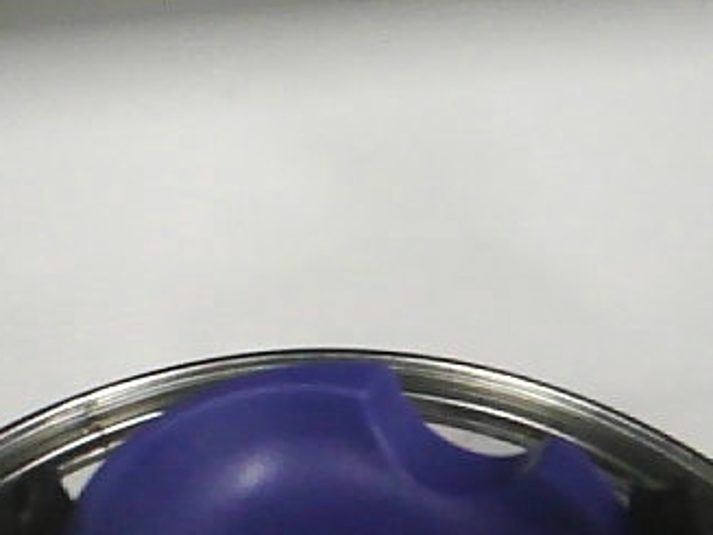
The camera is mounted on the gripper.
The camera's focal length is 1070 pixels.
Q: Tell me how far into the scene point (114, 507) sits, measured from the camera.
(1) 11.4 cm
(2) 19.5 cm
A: (1) 11.4 cm
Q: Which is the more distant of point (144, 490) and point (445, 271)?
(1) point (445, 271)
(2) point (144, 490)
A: (1) point (445, 271)
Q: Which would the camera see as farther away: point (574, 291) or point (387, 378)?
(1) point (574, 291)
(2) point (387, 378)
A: (1) point (574, 291)
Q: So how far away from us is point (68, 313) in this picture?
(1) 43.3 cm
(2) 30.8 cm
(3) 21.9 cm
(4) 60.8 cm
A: (1) 43.3 cm
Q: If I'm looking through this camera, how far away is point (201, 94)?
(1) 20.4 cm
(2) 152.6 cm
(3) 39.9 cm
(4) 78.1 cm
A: (3) 39.9 cm
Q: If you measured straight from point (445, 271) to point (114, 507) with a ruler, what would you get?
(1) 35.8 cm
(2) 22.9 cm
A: (1) 35.8 cm
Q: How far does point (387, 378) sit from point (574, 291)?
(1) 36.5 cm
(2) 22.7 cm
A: (1) 36.5 cm
